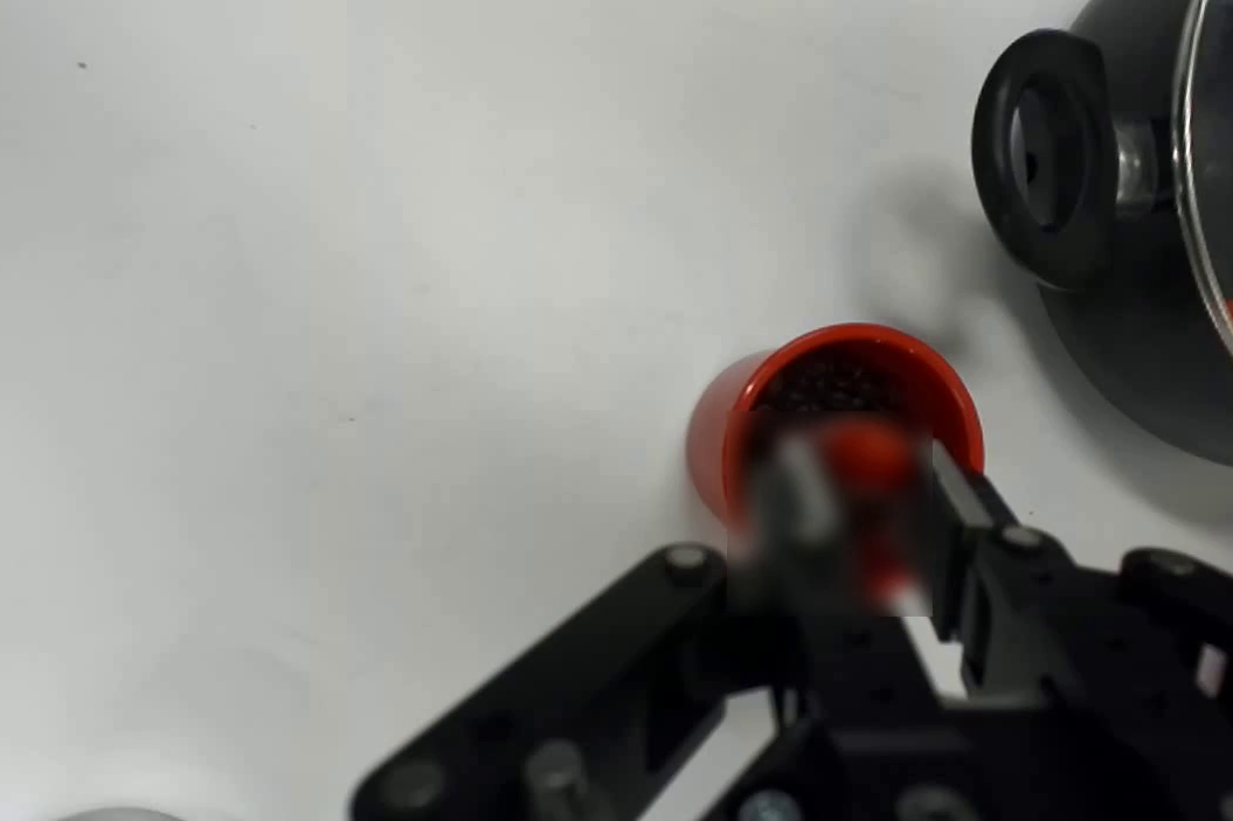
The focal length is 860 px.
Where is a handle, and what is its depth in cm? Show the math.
Pixel: (1047, 69)
Edge pixels: (1045, 30), (1045, 284)
Size in the image = 284 - 30 = 254 px
True size ≈ 7.6 cm
Distance from the camera = focal length × true size / size in the image = 860 × 7.6 / 254 = 25.7 cm
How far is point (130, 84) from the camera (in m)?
0.30
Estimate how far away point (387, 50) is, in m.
0.32
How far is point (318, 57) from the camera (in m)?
0.32
